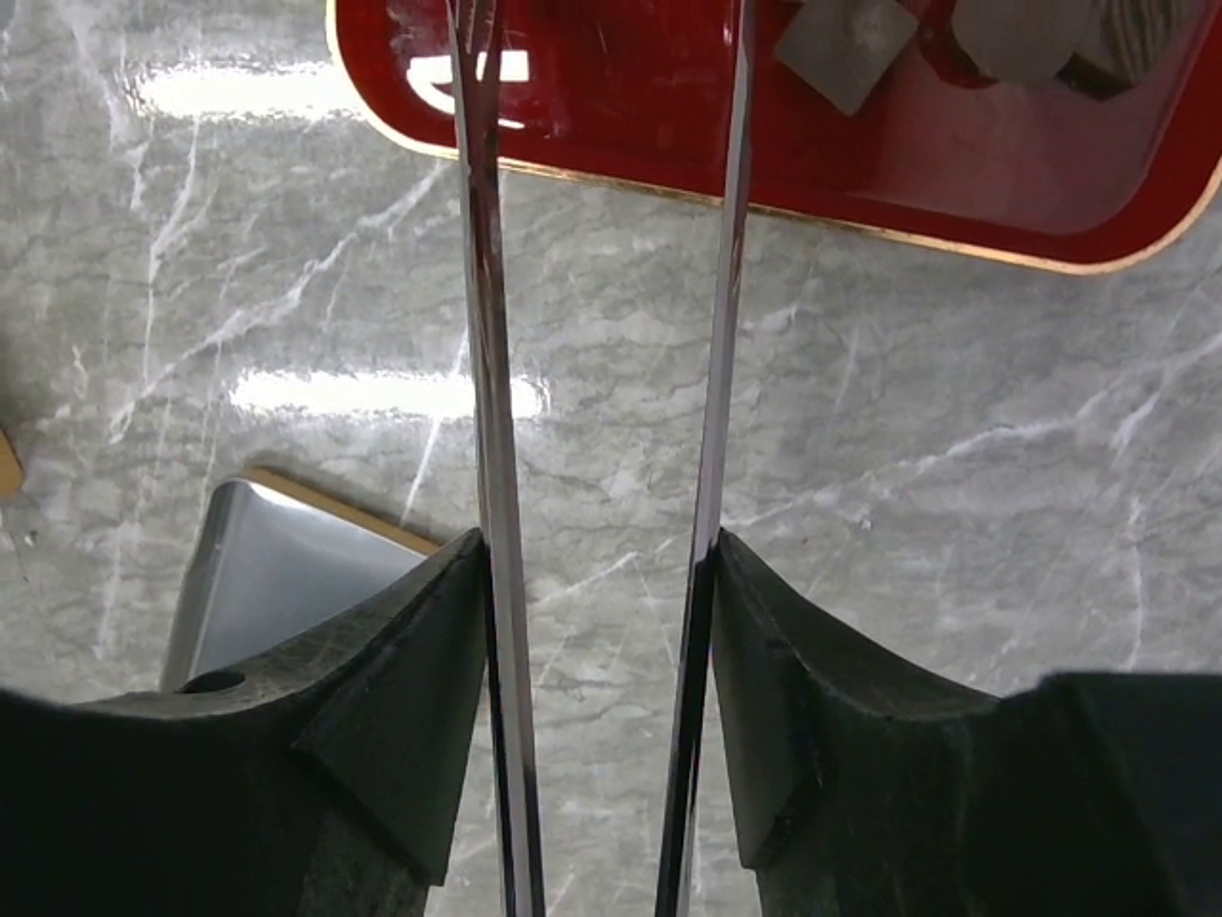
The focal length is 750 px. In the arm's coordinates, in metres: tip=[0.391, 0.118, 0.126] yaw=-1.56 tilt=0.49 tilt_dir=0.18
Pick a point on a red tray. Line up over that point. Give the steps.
Red tray: pixel (1045, 176)
Spot straight below the gripper: (643, 382)
Error right in the picture ≈ 0.117 m
Error up in the picture ≈ 0.065 m
Picture right, in the arm's axes = (cos(yaw), sin(yaw)) = (cos(-1.56), sin(-1.56)) = (0.011, -1.000)
Picture up, in the arm's axes = (-sin(yaw), cos(yaw)) = (1.000, 0.011)
Move = error right × picture right + error up × picture up = 0.117 × (0.011, -1.000) + 0.065 × (1.000, 0.011) = (0.066, -0.116) m
New position = tip + move = (0.391, 0.118) + (0.066, -0.116) = (0.457, 0.002) m
Distance to move = √(0.066² + (-0.116)²) = 0.133 m
Already lined up (within 0.02 m)? 0.133 ≥ 0.02, so no
